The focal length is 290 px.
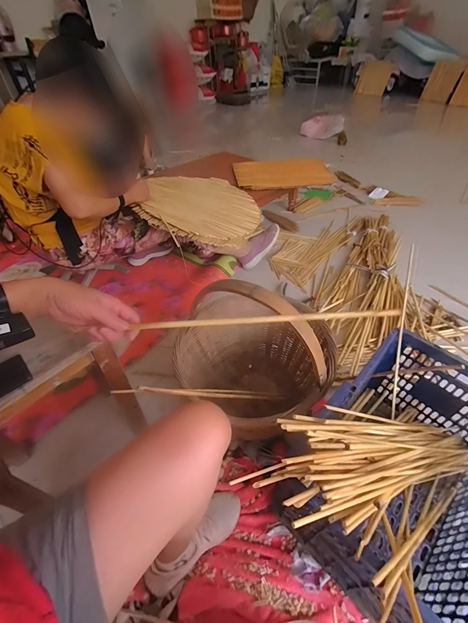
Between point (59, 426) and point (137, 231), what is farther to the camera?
point (137, 231)

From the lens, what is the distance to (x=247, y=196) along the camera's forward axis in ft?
4.82

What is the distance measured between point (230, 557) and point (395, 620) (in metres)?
0.32

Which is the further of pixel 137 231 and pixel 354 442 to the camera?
pixel 137 231

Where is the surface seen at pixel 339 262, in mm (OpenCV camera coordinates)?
(534, -248, 1461)

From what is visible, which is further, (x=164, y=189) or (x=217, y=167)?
(x=217, y=167)

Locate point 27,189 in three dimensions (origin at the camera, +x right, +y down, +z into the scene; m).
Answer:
(-0.661, -0.391, 0.926)

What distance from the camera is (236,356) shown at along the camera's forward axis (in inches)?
39.58

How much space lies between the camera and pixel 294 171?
1.69m

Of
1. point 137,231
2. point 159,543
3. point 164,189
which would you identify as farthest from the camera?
point 164,189

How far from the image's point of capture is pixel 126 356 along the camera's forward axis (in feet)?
3.59

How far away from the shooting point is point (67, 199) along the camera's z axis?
87.3cm

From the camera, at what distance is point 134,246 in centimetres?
124.3

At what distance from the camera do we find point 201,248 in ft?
4.36

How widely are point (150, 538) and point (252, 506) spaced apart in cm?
42.4

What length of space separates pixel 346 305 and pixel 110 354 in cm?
96.7

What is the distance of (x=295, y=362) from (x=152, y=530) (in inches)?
26.34

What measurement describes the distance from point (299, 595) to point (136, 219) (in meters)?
1.25

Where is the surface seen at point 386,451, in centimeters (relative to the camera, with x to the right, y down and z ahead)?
(29.5, 27.0, 56.0)

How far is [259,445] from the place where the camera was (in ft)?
2.59

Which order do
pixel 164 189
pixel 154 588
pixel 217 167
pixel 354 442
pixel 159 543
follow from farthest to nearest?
pixel 217 167 > pixel 164 189 > pixel 154 588 > pixel 354 442 > pixel 159 543

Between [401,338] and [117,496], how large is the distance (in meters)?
0.71

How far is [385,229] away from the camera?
161.6 cm
